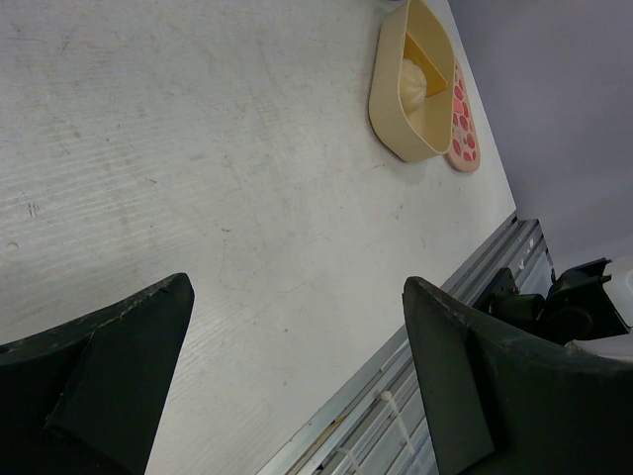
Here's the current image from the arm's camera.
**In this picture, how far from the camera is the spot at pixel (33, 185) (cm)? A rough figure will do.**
The spot at pixel (33, 185) sits about 20cm away.

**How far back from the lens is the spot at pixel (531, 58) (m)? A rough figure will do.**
Roughly 0.61m from the viewpoint.

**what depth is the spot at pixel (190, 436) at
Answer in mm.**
I'd say 230mm.

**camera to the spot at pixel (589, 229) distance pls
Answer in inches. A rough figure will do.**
26in from the camera.

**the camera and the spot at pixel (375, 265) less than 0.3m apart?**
No.

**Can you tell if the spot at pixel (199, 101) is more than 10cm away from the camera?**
Yes.

